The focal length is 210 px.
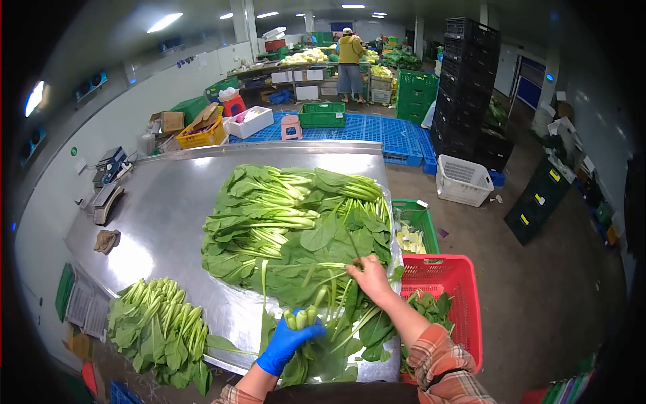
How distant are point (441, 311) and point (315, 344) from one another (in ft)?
2.81

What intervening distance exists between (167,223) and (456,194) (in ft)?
7.56

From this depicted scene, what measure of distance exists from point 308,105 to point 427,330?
10.097ft

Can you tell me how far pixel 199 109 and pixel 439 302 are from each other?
3303 millimetres

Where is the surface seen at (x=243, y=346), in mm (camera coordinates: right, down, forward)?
(-245, 417, 473)

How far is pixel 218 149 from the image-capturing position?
3.940 feet

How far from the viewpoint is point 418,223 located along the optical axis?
1.51 metres

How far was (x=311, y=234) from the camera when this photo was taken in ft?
1.83

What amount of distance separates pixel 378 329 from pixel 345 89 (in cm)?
385.3

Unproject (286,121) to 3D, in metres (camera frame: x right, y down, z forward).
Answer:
(-0.489, -1.054, 2.397)

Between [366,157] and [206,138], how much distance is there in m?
1.91

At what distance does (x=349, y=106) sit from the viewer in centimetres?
368.3

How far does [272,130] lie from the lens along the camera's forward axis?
2.67 m

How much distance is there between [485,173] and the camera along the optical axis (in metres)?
1.72

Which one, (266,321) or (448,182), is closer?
(266,321)

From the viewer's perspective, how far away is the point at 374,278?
1.398 feet

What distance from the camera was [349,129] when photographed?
2.59 metres

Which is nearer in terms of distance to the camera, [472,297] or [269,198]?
[269,198]

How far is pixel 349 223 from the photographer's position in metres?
0.59

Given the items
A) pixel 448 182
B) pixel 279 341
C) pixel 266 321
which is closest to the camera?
pixel 279 341

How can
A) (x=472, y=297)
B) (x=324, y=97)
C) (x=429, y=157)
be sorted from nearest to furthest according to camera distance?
1. (x=472, y=297)
2. (x=429, y=157)
3. (x=324, y=97)

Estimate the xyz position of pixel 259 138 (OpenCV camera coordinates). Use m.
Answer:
(-0.905, -0.915, 2.606)
